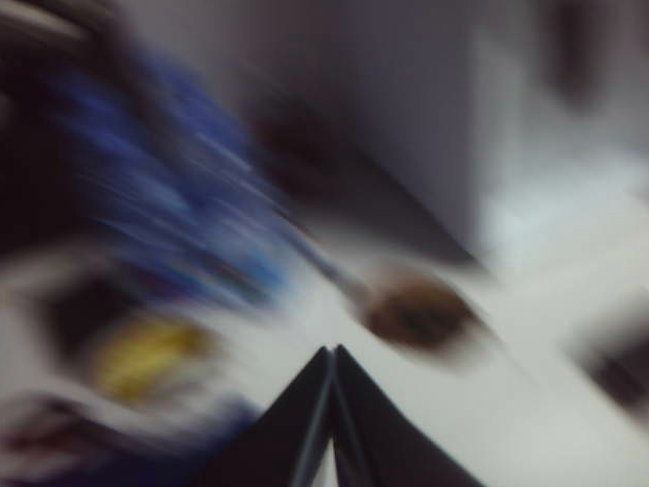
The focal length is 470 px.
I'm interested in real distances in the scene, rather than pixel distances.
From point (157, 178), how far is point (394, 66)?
9.20 inches

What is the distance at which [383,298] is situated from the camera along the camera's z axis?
1.409 ft

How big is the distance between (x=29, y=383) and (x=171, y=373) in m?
0.134

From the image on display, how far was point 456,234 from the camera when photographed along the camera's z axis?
436mm

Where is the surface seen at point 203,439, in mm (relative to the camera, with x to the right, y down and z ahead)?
(-84, 138, 335)

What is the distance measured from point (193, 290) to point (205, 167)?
0.396 feet

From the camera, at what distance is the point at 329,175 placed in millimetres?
530

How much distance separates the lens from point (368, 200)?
0.517 metres

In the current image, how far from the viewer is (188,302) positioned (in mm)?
428

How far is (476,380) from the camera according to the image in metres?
0.351

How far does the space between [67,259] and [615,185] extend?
0.571 meters

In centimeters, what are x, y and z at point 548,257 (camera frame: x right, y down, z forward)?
(20.2, 1.2, 42.6)

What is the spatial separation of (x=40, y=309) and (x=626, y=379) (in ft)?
1.672

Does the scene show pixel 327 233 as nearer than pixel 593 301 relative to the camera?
No

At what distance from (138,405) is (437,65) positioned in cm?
34.8

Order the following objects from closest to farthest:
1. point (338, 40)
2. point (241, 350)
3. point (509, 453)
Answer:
point (509, 453) → point (241, 350) → point (338, 40)

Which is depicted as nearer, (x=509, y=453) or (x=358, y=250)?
(x=509, y=453)

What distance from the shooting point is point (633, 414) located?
0.309 meters

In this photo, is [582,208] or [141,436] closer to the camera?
[141,436]

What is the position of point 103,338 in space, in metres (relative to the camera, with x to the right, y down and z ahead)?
(-0.195, 0.084, 0.423)

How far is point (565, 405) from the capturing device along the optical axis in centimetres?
31.9

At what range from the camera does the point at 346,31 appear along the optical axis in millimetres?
468

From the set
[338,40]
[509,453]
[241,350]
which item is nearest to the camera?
[509,453]
